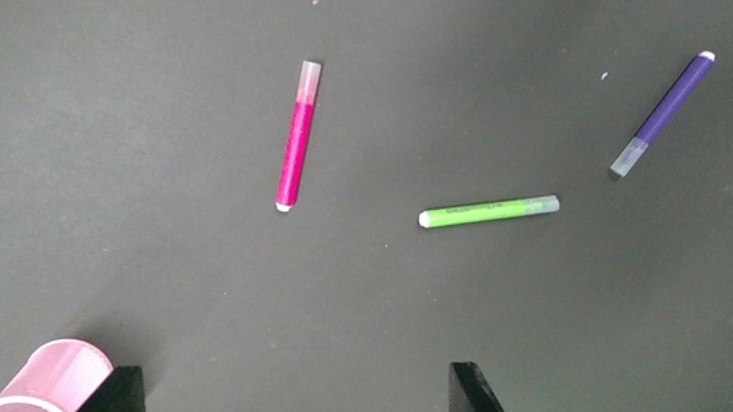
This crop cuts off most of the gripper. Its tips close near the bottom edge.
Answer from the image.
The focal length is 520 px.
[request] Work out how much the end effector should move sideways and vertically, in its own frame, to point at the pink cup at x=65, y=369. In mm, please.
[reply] Left 224 millimetres, then down 111 millimetres.
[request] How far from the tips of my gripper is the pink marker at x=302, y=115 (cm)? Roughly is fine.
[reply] Approx. 32 centimetres.
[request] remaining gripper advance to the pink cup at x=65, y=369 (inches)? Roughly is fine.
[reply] Approx. 11 inches.
